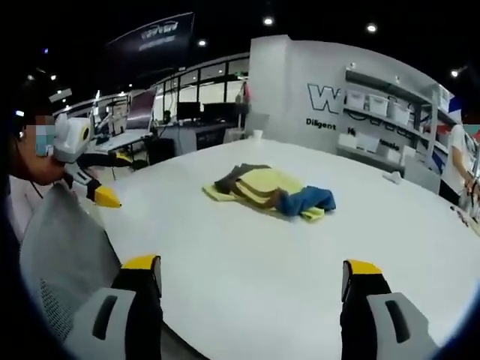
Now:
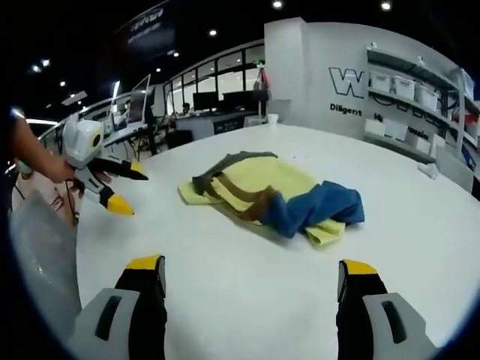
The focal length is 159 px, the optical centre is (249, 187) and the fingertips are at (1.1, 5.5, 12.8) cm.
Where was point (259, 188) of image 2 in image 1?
[270, 189]
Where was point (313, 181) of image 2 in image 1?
[301, 185]
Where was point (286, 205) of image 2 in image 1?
[291, 198]
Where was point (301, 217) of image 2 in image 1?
[299, 204]
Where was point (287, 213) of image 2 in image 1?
[293, 202]
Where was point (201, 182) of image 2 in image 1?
[226, 185]
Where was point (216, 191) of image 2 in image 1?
[242, 191]
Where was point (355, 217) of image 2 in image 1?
[329, 205]
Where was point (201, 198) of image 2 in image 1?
[228, 196]
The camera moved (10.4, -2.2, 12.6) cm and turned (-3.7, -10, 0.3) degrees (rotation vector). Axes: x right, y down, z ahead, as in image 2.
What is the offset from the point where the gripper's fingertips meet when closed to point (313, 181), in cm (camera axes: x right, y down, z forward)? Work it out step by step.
Same point in image 1: (301, 185)
Lens distortion: small
With the camera's turn undone = (301, 185) rotated by (3.7, 10, -0.3) degrees = (334, 174)
Disparity in x = 334 - 313 = 21 px
Pixels from centre = 334 - 249 = 85 px
Depth = (focal length · move right - pixels from centre · move ahead) / disparity = (159 · 10.4 - 85 · 12.6) / 21 = (1653.6 - 1071) / 21 = 582.6 / 21 = 27.7 cm
Right of the camera ≈ 11.7 cm
Down from the camera ≈ -1.1 cm
From the fingertips = (right, down, depth) - fingertips = (11.7, -1.1, 27.7) - (1.1, 5.5, 12.8) = (10.6, -6.6, 14.9) cm
Would closing now pinch that exact spot? no
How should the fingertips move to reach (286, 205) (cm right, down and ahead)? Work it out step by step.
Same point in image 1: (291, 198)
Lens distortion: small
With the camera's turn undone = (291, 198) rotated by (3.7, 10, -0.3) degrees = (322, 188)
Disparity in x = 322 - 286 = 36 px
Pixels from centre = 322 - 249 = 73 px
Depth = (focal length · move right - pixels from centre · move ahead) / disparity = (159 · 10.4 - 73 · 12.6) / 36 = (1653.6 - 919.8) / 36 = 733.8 / 36 = 20.4 cm
Right of the camera ≈ 4.9 cm
Down from the camera ≈ 2.4 cm
From the fingertips = (right, down, depth) - fingertips = (4.9, 2.4, 20.4) - (1.1, 5.5, 12.8) = (3.8, -3.1, 7.6) cm
Would closing now pinch that exact spot? no
